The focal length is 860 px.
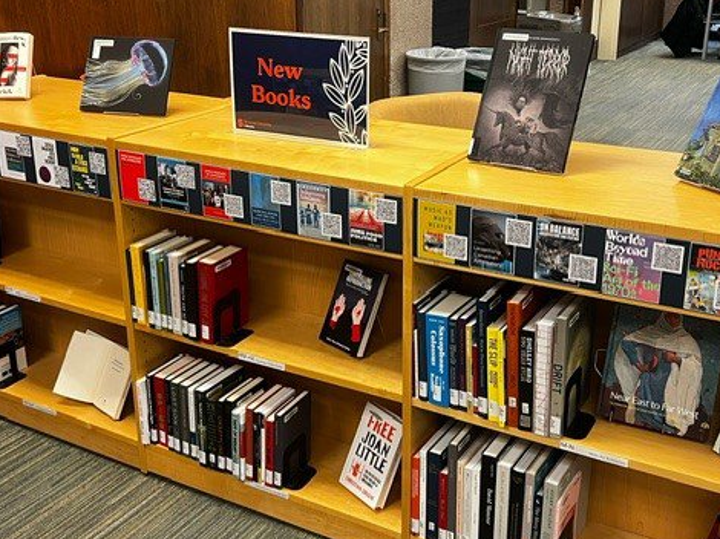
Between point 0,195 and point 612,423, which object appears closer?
point 612,423

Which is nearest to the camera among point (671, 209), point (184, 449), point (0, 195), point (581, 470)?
point (671, 209)

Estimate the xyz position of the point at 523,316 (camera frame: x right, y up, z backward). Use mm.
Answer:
(352, -100, -1859)

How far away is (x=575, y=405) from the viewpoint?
6.34 feet

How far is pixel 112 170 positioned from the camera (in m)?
2.36

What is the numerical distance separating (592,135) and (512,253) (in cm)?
487

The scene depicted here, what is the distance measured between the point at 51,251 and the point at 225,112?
0.88 m

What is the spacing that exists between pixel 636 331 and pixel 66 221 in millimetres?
1941

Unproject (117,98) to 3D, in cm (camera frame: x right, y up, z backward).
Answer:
(-73, 52, -262)

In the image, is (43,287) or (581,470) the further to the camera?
(43,287)

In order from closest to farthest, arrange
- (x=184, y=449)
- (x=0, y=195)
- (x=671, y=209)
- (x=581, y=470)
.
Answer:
(x=671, y=209), (x=581, y=470), (x=184, y=449), (x=0, y=195)

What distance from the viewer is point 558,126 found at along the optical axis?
1939 millimetres

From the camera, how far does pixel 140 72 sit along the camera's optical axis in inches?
102

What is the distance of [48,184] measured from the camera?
2.51 metres

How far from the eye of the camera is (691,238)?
1608 mm

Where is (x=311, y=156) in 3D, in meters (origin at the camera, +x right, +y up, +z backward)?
(-0.12, 0.28, -2.14)

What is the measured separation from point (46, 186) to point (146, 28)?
138 centimetres

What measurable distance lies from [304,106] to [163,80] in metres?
0.59

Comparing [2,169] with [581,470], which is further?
[2,169]

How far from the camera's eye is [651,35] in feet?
36.9

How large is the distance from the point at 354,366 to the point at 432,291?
33 centimetres

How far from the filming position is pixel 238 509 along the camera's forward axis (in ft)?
8.33

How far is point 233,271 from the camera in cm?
239
